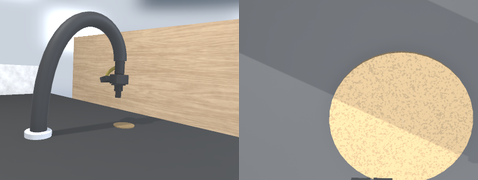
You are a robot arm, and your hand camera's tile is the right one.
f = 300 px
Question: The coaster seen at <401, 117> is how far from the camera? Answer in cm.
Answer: 19.4 cm

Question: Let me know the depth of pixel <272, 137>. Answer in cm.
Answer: 21.3 cm

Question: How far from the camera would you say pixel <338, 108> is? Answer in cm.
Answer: 19.7 cm

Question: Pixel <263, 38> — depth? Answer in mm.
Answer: 190 mm

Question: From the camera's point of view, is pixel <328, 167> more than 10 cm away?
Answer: yes

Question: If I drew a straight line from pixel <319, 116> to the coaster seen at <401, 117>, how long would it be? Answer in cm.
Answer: 5.4 cm

